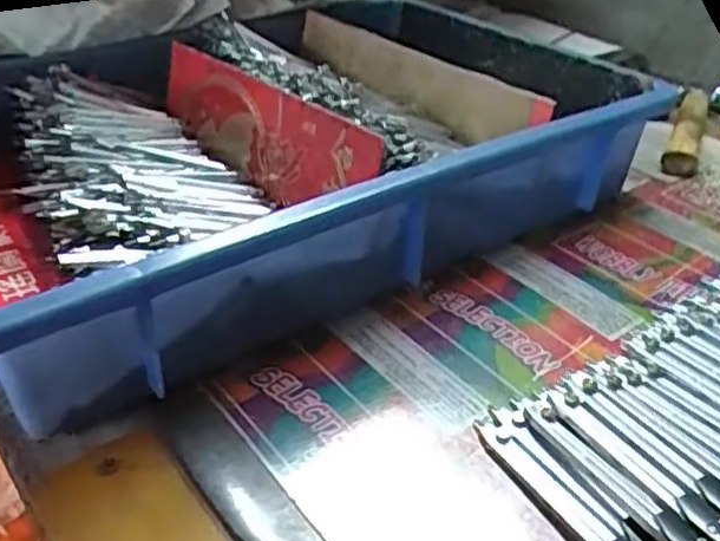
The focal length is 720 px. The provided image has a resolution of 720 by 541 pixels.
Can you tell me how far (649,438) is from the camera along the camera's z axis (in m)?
0.30

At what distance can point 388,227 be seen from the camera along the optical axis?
359 mm

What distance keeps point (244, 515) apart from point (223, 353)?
86 millimetres

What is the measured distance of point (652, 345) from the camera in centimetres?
35.3

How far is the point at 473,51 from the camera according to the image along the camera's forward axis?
1.822 feet

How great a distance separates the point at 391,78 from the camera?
497 millimetres

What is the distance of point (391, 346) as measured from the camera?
1.181 feet

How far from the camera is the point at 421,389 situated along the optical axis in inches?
13.36

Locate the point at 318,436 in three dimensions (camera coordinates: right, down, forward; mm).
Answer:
(-18, 73, 316)

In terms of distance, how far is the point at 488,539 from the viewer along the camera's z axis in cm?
27.3

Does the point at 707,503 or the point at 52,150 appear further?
the point at 52,150

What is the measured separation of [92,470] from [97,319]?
0.07m

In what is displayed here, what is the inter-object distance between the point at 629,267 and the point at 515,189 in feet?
0.29

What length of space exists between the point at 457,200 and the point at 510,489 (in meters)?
0.15

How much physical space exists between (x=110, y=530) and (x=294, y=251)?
0.14 meters

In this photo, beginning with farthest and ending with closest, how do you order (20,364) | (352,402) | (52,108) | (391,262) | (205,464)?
(52,108) → (391,262) → (352,402) → (205,464) → (20,364)

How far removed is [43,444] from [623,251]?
33.5 centimetres

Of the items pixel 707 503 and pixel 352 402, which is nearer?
pixel 707 503

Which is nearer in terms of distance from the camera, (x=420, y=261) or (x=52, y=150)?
(x=420, y=261)

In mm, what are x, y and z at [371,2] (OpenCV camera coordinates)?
(9, -214, 584)

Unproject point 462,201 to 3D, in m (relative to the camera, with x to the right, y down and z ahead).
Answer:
(0.052, -0.035, 0.373)

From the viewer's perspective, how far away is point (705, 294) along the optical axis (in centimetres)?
40.0

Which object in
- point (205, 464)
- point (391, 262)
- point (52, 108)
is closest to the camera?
point (205, 464)
